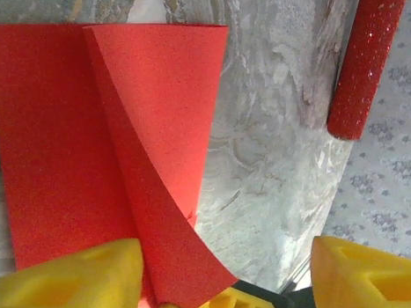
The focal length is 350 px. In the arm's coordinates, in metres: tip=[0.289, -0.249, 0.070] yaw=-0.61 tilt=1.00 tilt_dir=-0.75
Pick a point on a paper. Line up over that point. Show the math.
Paper: at (66, 143)
Where the gripper would land: (91, 182)
Gap right in the picture ≈ -0.005 m
Gap up in the picture ≈ 0.019 m
Picture right, in the arm's axes = (cos(yaw), sin(yaw)) = (cos(-0.61), sin(-0.61)) = (0.820, -0.573)
Picture up, in the arm's axes = (-sin(yaw), cos(yaw)) = (0.573, 0.820)
Move = gap right × picture right + gap up × picture up = -0.005 × (0.820, -0.573) + 0.019 × (0.573, 0.820) = (0.007, 0.018) m
Target = tip + move = (0.289, -0.249) + (0.007, 0.018) = (0.296, -0.231) m
Length of the move = √(0.007² + 0.018²) = 0.019 m
Already lined up (within 0.02 m)? 0.019 < 0.02, so yes
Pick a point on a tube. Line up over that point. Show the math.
Tube: at (370, 47)
Where the gripper would land: (91, 182)
Gap right in the picture ≈ 0.291 m
Gap up in the picture ≈ -0.034 m, after correcting for the viewing angle (in raw pixels, the point is above the landing spot)
Picture right, in the arm's axes = (cos(yaw), sin(yaw)) = (cos(-0.61), sin(-0.61)) = (0.820, -0.573)
Picture up, in the arm's axes = (-sin(yaw), cos(yaw)) = (0.573, 0.820)
Move = gap right × picture right + gap up × picture up = 0.291 × (0.820, -0.573) + (-0.034) × (0.573, 0.820) = (0.219, -0.195) m
Target = tip + move = (0.289, -0.249) + (0.219, -0.195) = (0.508, -0.444) m
Length of the move = √(0.219² + (-0.195)²) = 0.293 m
Already lined up (within 0.02 m)? 0.293 ≥ 0.02, so no
